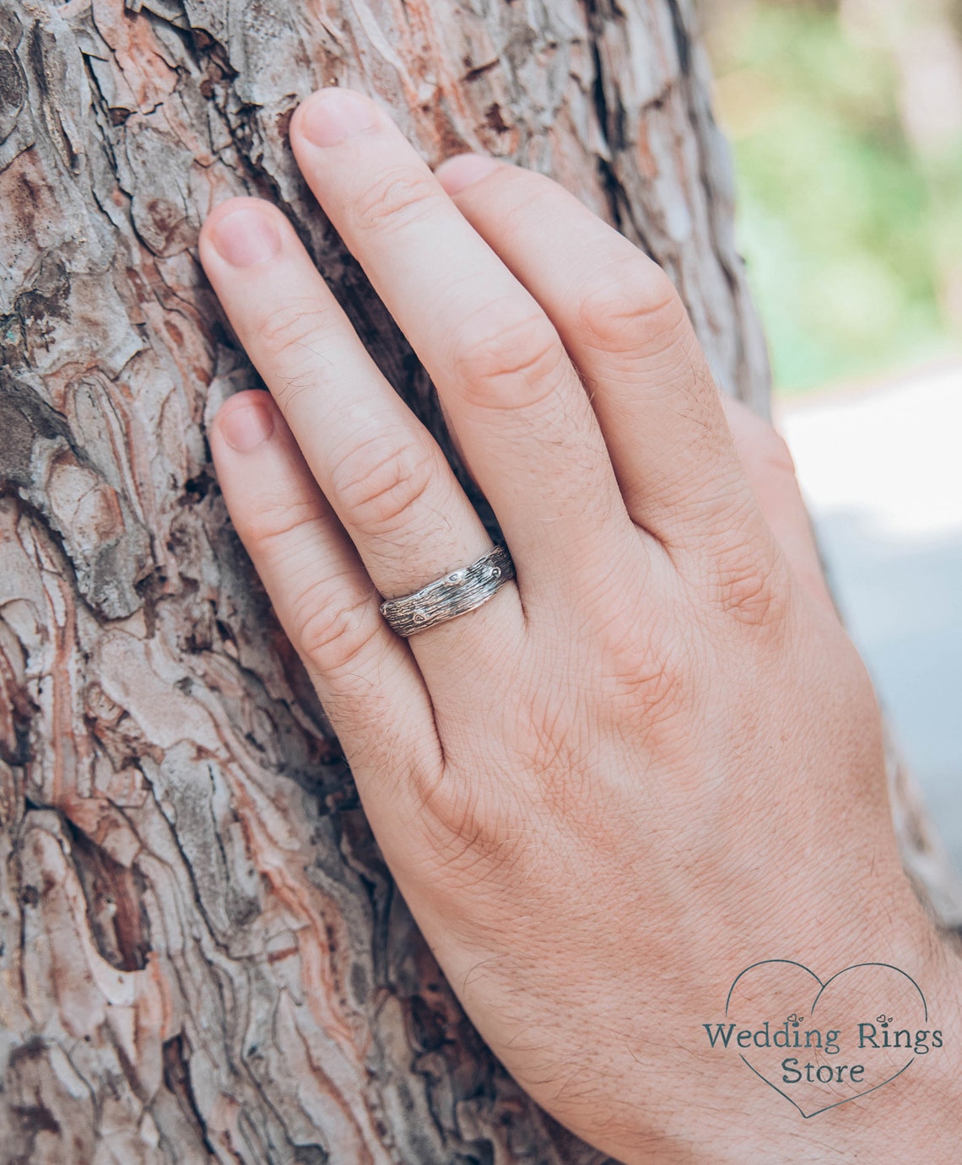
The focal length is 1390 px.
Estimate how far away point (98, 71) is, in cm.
20.6
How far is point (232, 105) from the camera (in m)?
0.215
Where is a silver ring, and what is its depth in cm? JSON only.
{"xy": [451, 595], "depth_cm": 20.8}
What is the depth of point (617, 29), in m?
0.253
